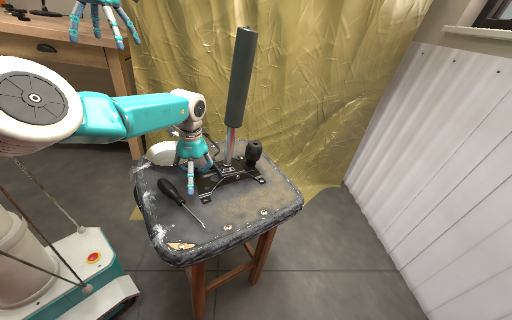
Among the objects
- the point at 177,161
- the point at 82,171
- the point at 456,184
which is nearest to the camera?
the point at 177,161

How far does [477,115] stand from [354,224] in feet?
2.990

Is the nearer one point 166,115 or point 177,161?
point 166,115

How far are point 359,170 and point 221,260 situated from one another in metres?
1.254

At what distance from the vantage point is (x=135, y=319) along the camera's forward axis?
0.856 metres

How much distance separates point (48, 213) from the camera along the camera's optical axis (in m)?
1.176

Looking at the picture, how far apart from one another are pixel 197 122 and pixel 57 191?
1.421m

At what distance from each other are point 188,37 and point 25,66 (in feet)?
3.272

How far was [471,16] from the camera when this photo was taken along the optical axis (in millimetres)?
1027

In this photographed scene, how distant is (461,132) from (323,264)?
960 millimetres

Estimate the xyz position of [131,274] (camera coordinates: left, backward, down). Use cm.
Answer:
(60.8, -98.9, 55.9)

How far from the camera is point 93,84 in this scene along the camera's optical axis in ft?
5.990

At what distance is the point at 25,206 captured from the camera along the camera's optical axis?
118.9 centimetres

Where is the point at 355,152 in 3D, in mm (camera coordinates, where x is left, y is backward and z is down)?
(-792, -1611, -60)

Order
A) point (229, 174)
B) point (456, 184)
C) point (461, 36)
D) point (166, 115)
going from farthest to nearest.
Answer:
point (461, 36)
point (456, 184)
point (229, 174)
point (166, 115)

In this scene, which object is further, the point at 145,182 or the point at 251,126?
the point at 251,126

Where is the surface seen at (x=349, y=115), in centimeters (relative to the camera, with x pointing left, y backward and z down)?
(-63.7, -137.9, -30.3)

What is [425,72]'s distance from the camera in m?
1.149

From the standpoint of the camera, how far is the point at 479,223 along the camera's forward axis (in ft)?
2.807

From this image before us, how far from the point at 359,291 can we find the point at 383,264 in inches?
10.94

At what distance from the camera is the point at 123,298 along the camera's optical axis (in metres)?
0.802

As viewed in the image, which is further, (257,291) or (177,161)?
(257,291)

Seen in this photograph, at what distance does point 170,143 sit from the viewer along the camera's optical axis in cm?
74.7
